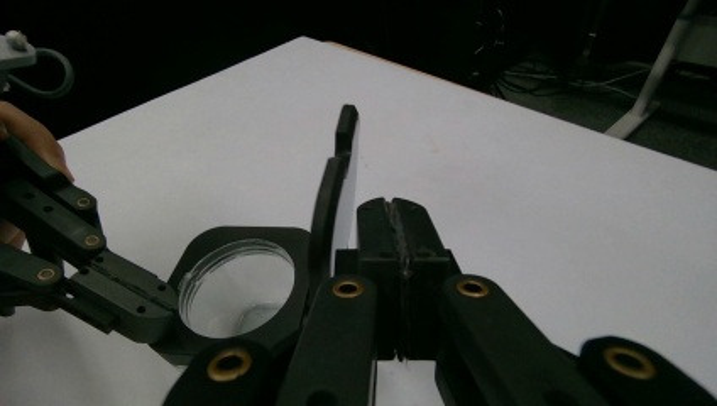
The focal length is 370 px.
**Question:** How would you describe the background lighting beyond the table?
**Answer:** Very dark

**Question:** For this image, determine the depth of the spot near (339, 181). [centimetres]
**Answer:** That's 8.4cm.

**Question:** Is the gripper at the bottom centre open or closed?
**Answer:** Closed

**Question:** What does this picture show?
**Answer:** A black robotic gripper reaches over a white table, beside a black object with a round clear opening and an upright flap, while another black gripper and part of a hand appear at the left.

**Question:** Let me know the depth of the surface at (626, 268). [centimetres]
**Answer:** 25.6cm or so.

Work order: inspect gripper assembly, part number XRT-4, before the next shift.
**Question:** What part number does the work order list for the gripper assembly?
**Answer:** The work order lists part number XRT-4.

